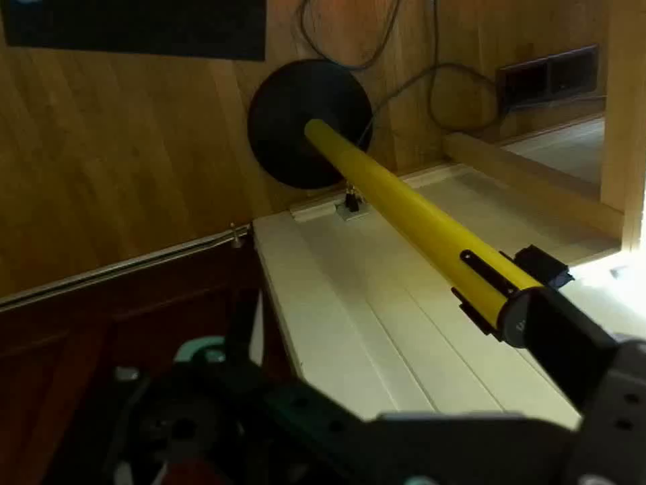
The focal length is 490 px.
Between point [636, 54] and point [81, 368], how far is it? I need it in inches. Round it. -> 45 in
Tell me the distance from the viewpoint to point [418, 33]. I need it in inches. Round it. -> 47 in
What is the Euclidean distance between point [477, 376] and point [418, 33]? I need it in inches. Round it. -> 33 in
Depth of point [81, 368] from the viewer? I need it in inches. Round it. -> 40 in
